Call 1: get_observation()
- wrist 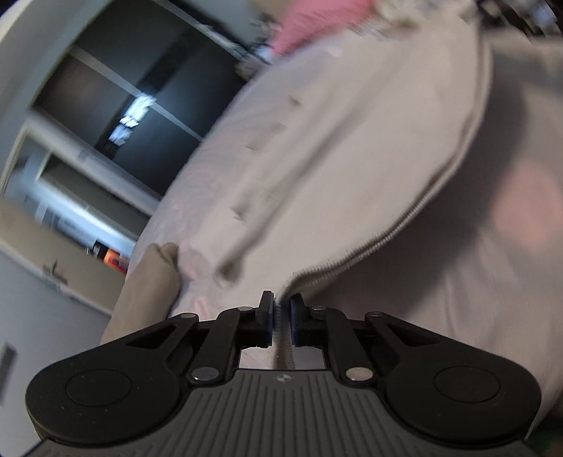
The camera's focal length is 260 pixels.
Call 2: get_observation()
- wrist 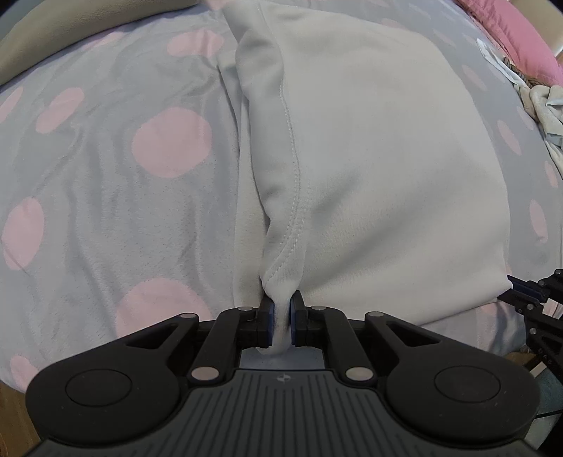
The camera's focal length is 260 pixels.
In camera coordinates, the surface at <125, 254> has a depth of 0.167 m.
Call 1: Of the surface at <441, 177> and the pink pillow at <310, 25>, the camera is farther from the pink pillow at <310, 25>.
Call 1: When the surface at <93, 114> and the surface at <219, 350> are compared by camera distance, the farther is the surface at <93, 114>.
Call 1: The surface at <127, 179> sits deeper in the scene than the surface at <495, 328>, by 1.964 m.
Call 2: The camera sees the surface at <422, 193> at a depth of 0.162 m.
